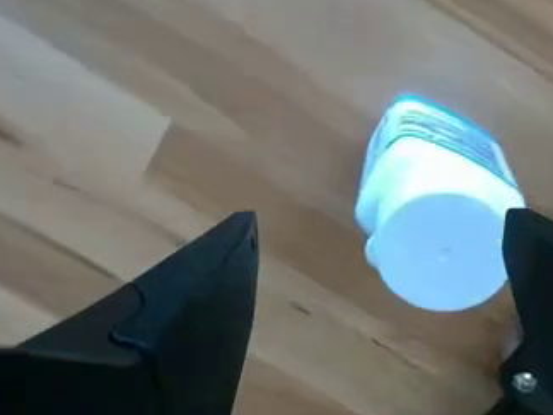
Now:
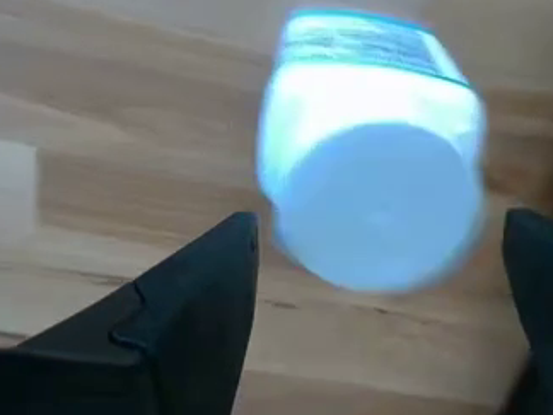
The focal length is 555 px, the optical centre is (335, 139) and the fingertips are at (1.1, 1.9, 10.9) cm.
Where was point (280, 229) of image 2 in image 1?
[366, 252]
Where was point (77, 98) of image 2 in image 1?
[218, 94]
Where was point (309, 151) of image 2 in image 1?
[416, 200]
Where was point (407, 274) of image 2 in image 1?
[452, 305]
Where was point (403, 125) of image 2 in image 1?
[478, 204]
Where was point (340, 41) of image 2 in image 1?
[440, 130]
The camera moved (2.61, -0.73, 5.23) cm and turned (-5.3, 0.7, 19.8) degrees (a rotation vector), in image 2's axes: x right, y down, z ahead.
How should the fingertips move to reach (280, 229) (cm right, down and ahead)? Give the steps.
In image 1: (366, 252)
Lens distortion: small
Without the rotation = (366, 252) rotated by (5.3, -0.7, -19.8) degrees = (386, 185)
Shift in x = 386 − 280 = 106 px
Pixels from centre = 386 − 335 = 51 px
Depth = (focal length × move right − pixels from centre × move ahead) / shift = (555 × 2.61 − 51 × 5.23) / 106 = (1448.55 − 266.73) / 106 = 1181.82 / 106 = 11.1 cm
Right of the camera = (x − centre x) × depth / focal length = (280 − 335) × 11.1 / 555 = -1.1 cm
Down from the camera = (y − centre y) × depth / focal length = (229 − 139) × 11.1 / 555 = 1.8 cm
From the fingertips = (right, down, depth) − fingertips = (-1.1, 1.8, 11.1) − (1.1, 1.9, 10.9) = (-2.2, -0.1, 0.2) cm
If I closed now, would that point be between the fingertips? maybe
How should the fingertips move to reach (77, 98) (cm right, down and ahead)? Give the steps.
In image 1: (218, 94)
Lens distortion: small
Without the rotation = (218, 94) rotated by (5.3, -0.7, -19.8) degrees = (193, 87)
Shift in x = 193 − 77 = 116 px
Pixels from centre = 193 − 335 = -142 px
Depth = (focal length × move right − pixels from centre × move ahead) / shift = (555 × 2.61 − (-142) × 5.23) / 116 = (1448.55 − (-742.66)) / 116 = 2191.21 / 116 = 18.9 cm
Right of the camera = (x − centre x) × depth / focal length = (77 − 335) × 18.9 / 555 = -8.8 cm
Down from the camera = (y − centre y) × depth / focal length = (98 − 139) × 18.9 / 555 = -1.4 cm
From the fingertips = (right, down, depth) − fingertips = (-8.8, -1.4, 18.9) − (1.1, 1.9, 10.9) = (-9.9, -3.3, 8.0) cm
If I closed now, would that point be between the fingertips? no
